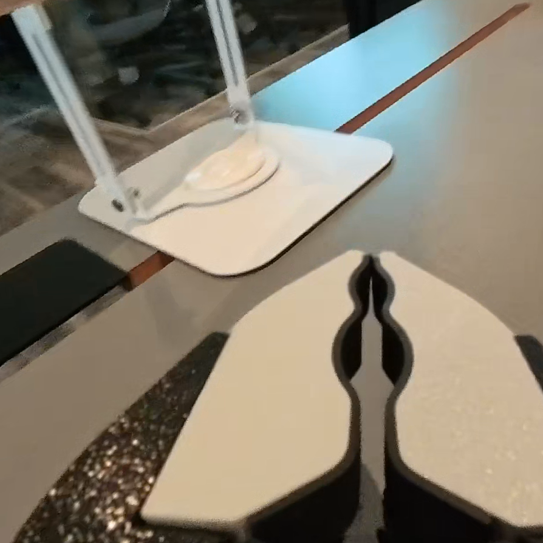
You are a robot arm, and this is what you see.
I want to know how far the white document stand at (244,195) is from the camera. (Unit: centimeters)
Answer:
approximately 36.5 centimeters
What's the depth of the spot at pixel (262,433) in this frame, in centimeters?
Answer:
approximately 7.6 centimeters
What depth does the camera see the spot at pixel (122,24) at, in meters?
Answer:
approximately 2.682 meters
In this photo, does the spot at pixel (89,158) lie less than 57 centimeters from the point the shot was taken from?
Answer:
yes
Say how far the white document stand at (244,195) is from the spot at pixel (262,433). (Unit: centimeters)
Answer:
approximately 29.9 centimeters
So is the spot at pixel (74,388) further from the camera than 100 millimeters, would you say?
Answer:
yes
